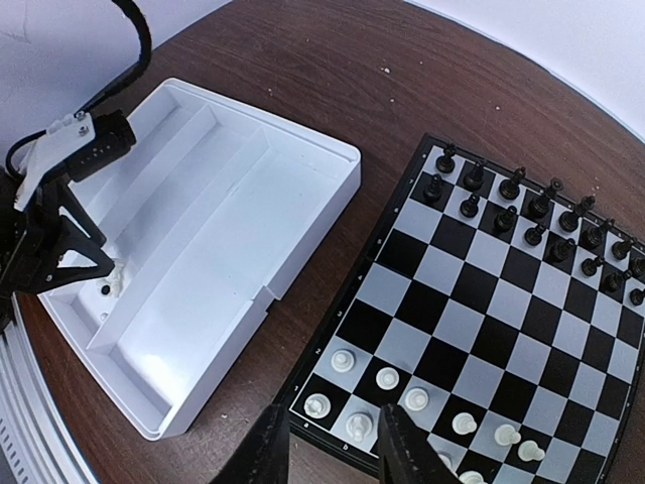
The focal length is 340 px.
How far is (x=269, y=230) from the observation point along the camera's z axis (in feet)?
0.970

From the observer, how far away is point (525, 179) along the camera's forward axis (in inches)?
10.92

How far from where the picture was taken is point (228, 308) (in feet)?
0.885

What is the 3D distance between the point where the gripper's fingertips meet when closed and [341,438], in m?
0.144

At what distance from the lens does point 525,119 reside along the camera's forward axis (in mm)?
328

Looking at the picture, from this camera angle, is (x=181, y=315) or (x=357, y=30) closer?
(x=181, y=315)

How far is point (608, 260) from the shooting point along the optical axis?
23.6 cm

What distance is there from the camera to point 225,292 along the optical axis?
0.275 meters

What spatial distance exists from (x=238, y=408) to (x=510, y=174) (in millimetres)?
308

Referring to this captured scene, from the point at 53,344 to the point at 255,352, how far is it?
0.236 meters

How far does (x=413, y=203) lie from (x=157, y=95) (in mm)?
315

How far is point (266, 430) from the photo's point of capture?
0.252 feet

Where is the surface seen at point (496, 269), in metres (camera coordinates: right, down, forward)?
(0.133, 0.024, 0.247)

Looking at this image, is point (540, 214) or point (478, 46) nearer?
point (540, 214)

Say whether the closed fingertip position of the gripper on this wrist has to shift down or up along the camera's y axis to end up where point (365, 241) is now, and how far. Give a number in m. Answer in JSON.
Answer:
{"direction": "up", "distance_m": 0.053}

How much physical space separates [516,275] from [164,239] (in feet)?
0.957

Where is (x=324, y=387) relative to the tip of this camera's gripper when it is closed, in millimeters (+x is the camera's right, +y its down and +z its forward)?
(-4, 50, 134)

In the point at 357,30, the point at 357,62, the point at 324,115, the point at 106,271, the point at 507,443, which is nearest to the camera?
the point at 507,443

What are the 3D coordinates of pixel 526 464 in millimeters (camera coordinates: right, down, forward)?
(145, 164, 182)

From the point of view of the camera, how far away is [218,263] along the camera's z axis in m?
0.287

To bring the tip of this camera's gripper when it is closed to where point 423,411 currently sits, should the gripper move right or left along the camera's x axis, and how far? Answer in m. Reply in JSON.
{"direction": "right", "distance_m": 0.065}

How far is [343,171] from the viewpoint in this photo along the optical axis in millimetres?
292

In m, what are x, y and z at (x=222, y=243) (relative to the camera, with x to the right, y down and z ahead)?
(-0.093, 0.004, 0.295)

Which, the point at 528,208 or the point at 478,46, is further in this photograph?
the point at 478,46

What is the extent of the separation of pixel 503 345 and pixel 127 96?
0.551m

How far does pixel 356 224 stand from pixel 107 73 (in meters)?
0.494

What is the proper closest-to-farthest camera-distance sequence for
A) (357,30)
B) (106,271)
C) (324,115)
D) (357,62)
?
(106,271) < (324,115) < (357,62) < (357,30)
